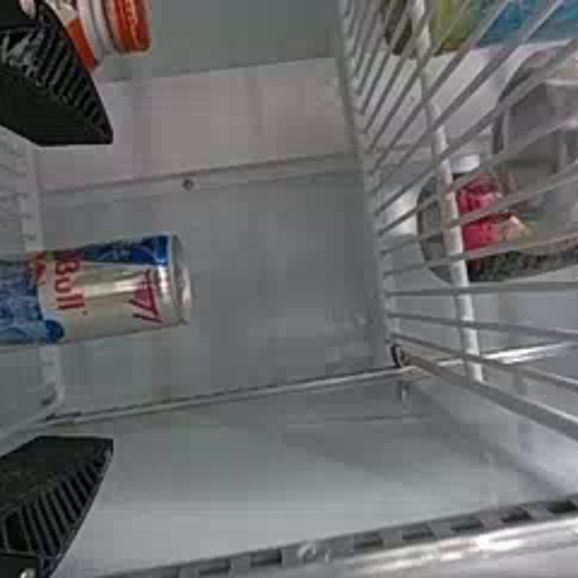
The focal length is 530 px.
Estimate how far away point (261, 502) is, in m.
0.189
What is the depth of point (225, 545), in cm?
15.9
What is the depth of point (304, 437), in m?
0.274
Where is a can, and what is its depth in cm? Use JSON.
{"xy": [49, 297], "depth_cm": 26.7}
